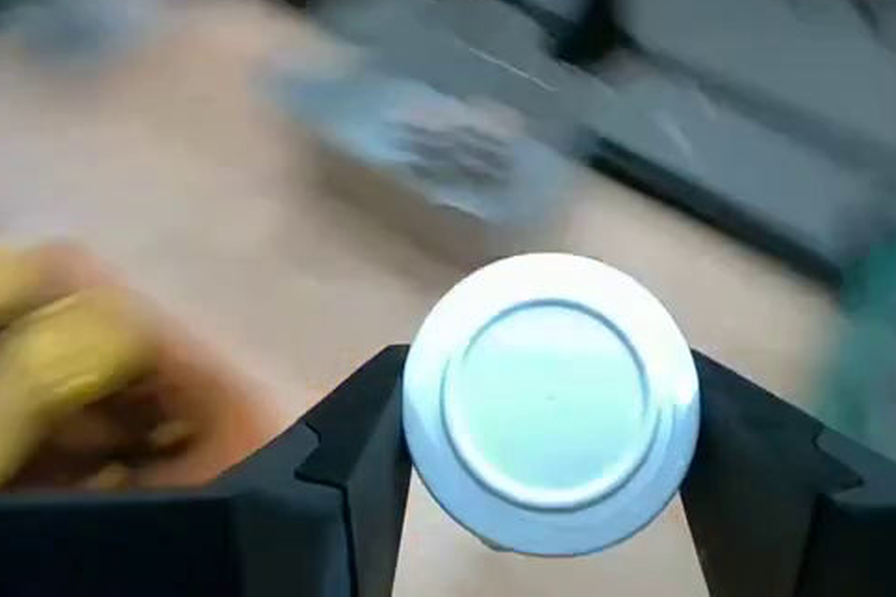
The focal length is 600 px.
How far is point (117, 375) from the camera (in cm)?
26.0
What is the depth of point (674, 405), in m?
0.086
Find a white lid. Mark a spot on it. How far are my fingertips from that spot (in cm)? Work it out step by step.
Where the fingertips would meet: at (547, 369), depth ≈ 10.9 cm
White lid: at (551, 384), depth ≈ 8.8 cm
Forward = object depth - fingertip depth = 8.8 - 10.9 = -2.1 cm
Right of the fingertips ≈ -0.1 cm
Down from the fingertips ≈ -0.1 cm
Distance = √(forward² + right² + down²) = √((-2.1)² + (-0.1)² + (-0.1)²) = 2.1 cm
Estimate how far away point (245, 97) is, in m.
0.502
